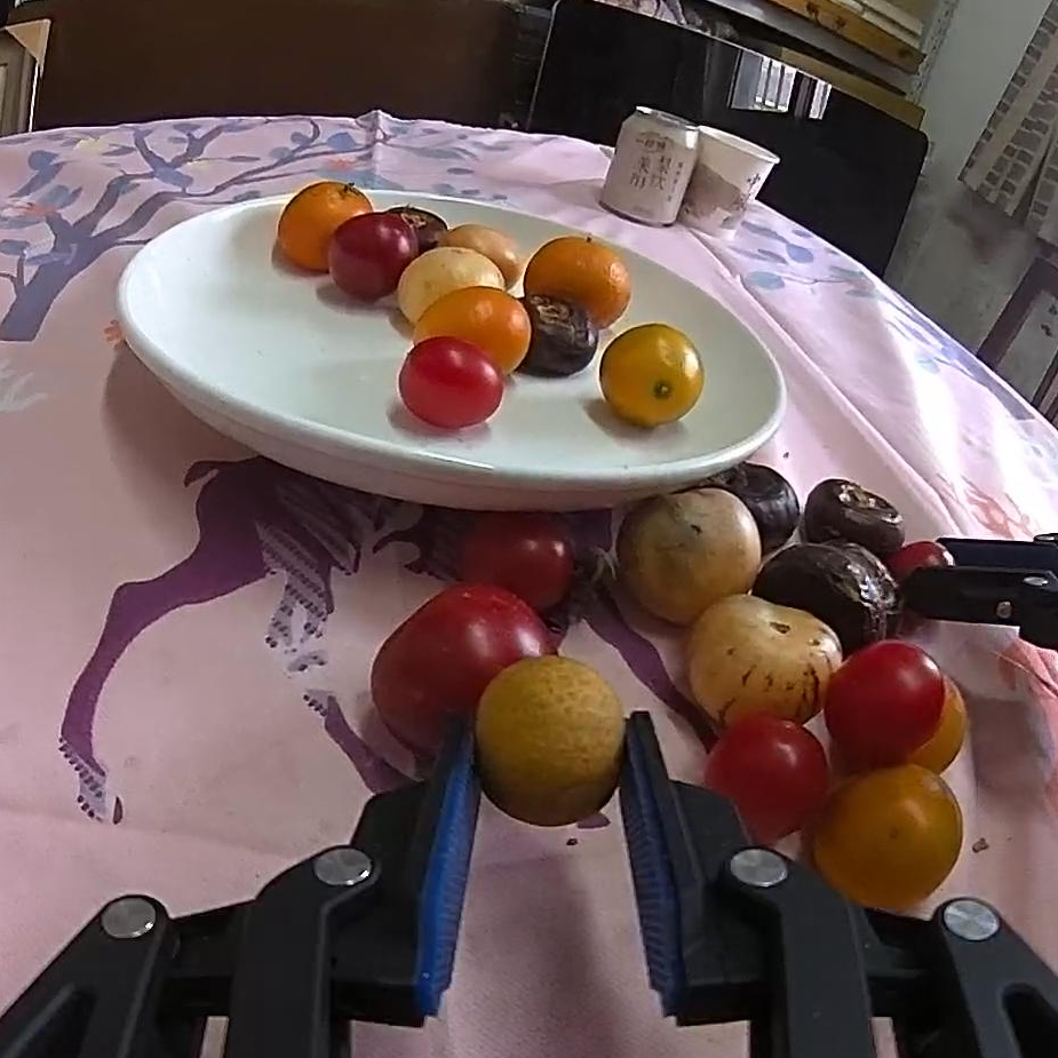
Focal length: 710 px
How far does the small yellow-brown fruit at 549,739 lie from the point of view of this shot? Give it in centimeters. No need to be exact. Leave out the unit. 11
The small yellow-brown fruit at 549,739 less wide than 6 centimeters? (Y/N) Y
